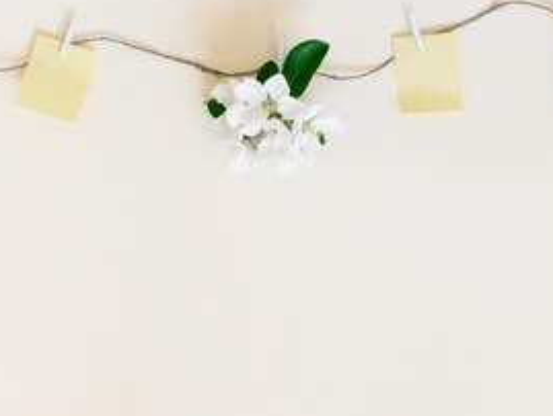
Q1. How far away from the viewer does the yellow sticky note located at (56, 79) sit?
A1. About 1036 millimetres from the camera.

Q2. how wide would u say the yellow sticky note located at (56, 79) is
A2. About 40 millimetres.

